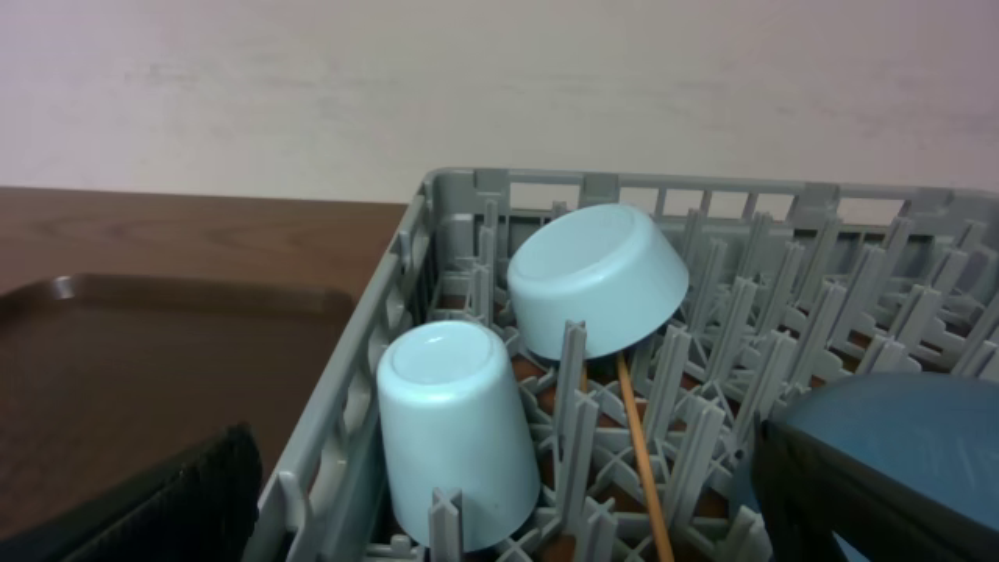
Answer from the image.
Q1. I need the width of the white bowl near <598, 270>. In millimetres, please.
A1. Best guess: 101 millimetres.

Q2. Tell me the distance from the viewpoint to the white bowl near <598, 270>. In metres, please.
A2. Maybe 0.280 metres.

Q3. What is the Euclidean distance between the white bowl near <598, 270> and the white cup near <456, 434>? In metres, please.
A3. That's roughly 0.127 metres.

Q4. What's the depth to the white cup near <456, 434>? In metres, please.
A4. It's about 0.199 metres away.

